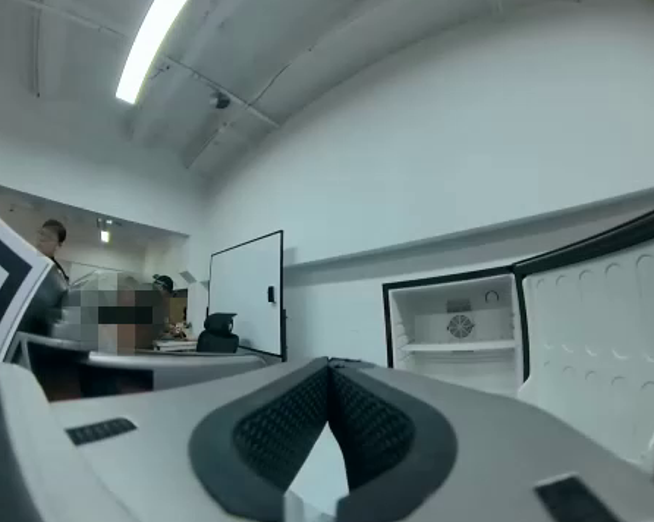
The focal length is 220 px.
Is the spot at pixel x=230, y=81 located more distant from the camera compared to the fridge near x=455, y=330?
Yes.

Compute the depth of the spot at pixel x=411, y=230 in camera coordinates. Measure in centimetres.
116.3 cm from the camera.

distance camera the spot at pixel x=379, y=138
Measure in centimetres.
Looks like 137.0 cm.

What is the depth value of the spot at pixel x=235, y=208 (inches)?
Approximately 99.4 in.

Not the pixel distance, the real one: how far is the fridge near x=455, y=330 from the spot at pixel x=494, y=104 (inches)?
Roughly 48.7 in in a straight line.

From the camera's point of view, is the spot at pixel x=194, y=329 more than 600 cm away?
No.

